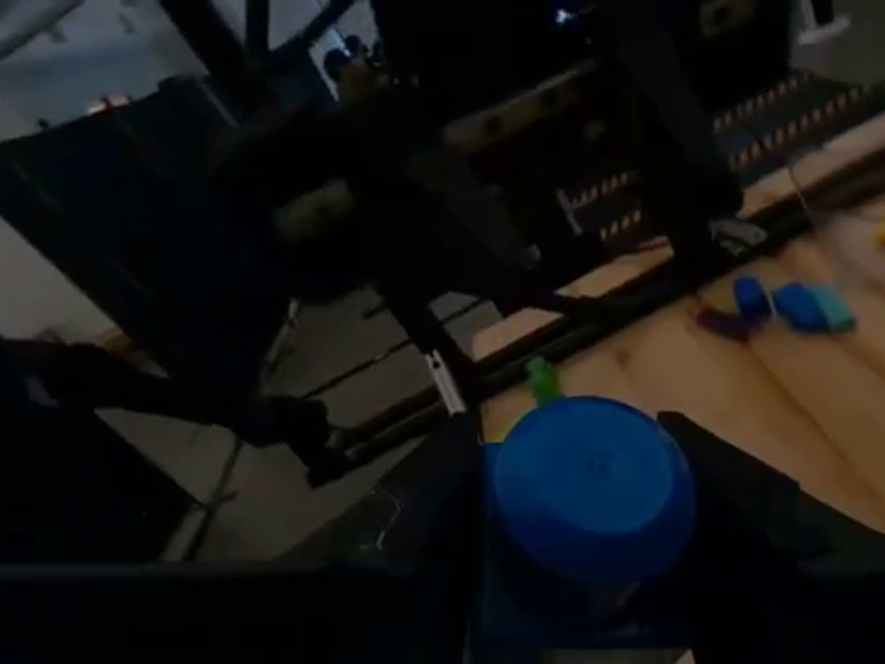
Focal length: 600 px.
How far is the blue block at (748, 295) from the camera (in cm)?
74.4
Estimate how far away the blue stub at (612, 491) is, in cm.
8.1
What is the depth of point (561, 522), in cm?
7.4
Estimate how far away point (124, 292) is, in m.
3.054
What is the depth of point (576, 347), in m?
0.824
